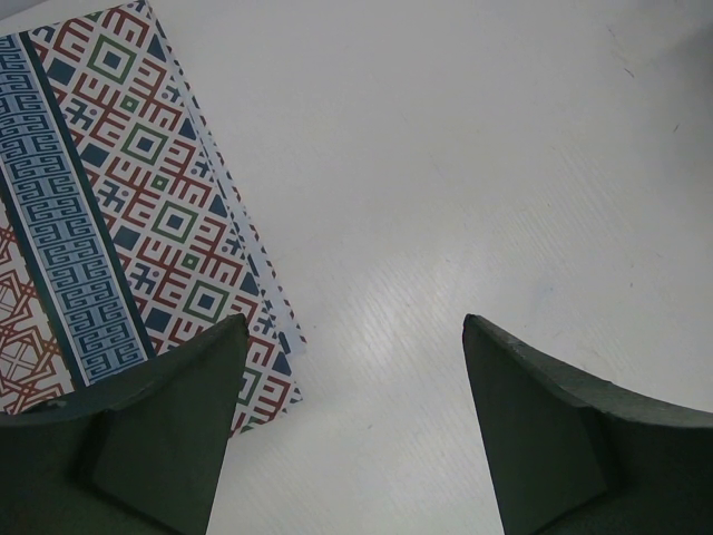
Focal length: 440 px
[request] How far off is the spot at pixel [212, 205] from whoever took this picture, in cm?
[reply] 32.0 cm
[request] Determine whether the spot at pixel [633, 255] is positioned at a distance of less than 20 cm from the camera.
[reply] Nope
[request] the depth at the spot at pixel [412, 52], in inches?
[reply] 14.4 in
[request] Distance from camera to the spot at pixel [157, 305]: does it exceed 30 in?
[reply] Nope
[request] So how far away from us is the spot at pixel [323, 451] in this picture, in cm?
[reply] 31.3 cm
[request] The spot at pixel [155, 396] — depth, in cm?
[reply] 8.4 cm
